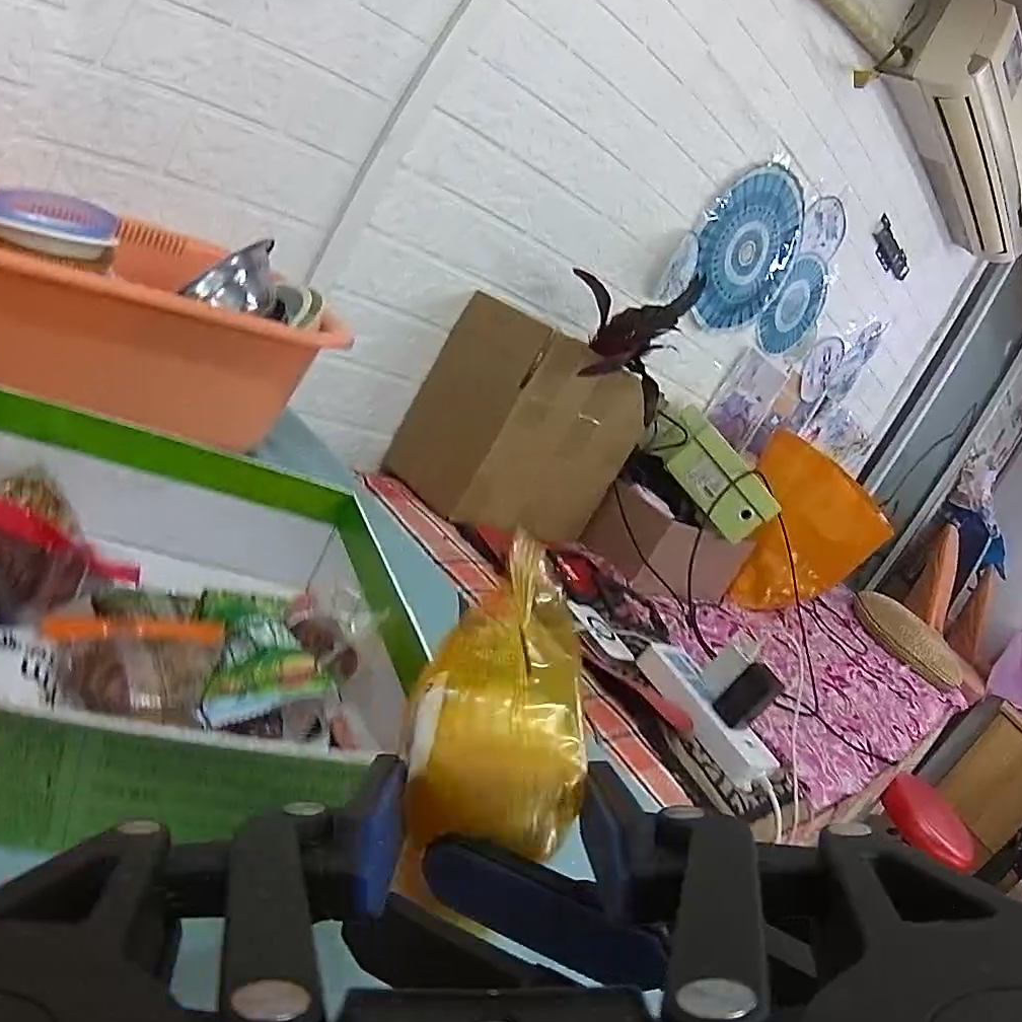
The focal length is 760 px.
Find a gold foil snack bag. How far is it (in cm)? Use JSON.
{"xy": [501, 714], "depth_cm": 14.2}
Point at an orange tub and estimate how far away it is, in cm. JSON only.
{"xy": [98, 334], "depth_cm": 37.8}
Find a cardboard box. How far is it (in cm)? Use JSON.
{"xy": [515, 413], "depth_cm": 79.9}
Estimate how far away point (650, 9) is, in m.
0.68
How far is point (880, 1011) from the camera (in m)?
0.06
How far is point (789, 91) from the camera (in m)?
0.88
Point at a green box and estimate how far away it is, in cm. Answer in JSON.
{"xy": [68, 779], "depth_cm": 19.1}
